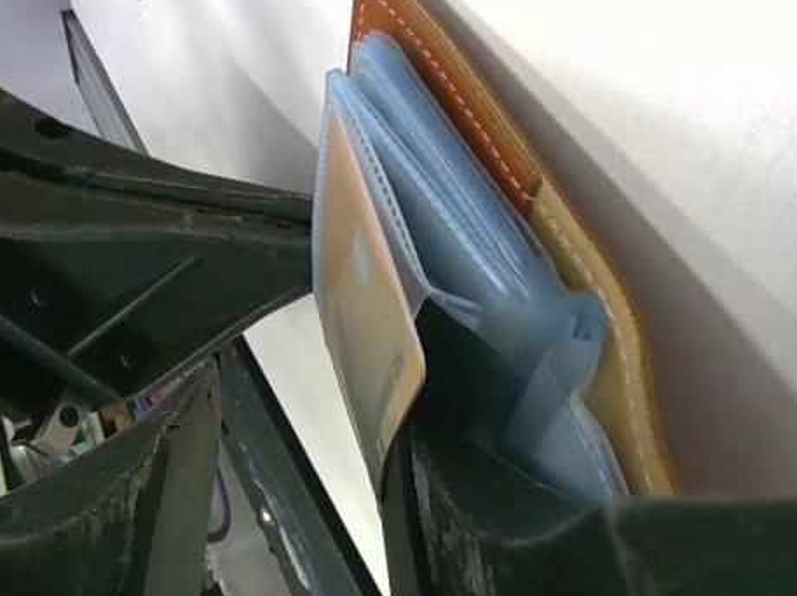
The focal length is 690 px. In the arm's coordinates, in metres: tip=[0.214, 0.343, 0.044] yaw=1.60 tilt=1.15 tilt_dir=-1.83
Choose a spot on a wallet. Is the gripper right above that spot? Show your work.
Wallet: pixel (386, 11)
Where the gripper would land: (418, 340)
Offset right in the image ≈ -0.002 m
Offset up in the image ≈ 0.073 m
Image right, in the arm's axes = (cos(yaw), sin(yaw)) = (cos(1.60), sin(1.60)) = (-0.029, 1.000)
Image up, in the arm's axes = (-sin(yaw), cos(yaw)) = (-1.000, -0.029)
Move = offset right × image right + offset up × image up = -0.002 × (-0.029, 1.000) + 0.073 × (-1.000, -0.029) = (-0.073, -0.004) m
Target = tip + move = (0.214, 0.343) + (-0.073, -0.004) = (0.141, 0.339) m
Length of the move = √((-0.073)² + (-0.004)²) = 0.073 m
Lined up (within 0.02 m)? 0.073 ≥ 0.02, so no
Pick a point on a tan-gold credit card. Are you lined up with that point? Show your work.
Tan-gold credit card: pixel (372, 337)
Where the gripper would land: (418, 340)
Offset right in the image ≈ 0.026 m, ignoring height (the point only appears left of the landing spot because of the viewpoint)
Offset up in the image ≈ 0.029 m
Image right, in the arm's axes = (cos(yaw), sin(yaw)) = (cos(1.60), sin(1.60)) = (-0.029, 1.000)
Image up, in the arm's axes = (-sin(yaw), cos(yaw)) = (-1.000, -0.029)
Move = offset right × image right + offset up × image up = 0.026 × (-0.029, 1.000) + 0.029 × (-1.000, -0.029) = (-0.030, 0.025) m
Target = tip + move = (0.214, 0.343) + (-0.030, 0.025) = (0.184, 0.368) m
Length of the move = √((-0.030)² + 0.025²) = 0.039 m
Lined up (within 0.02 m)? 0.039 ≥ 0.02, so no
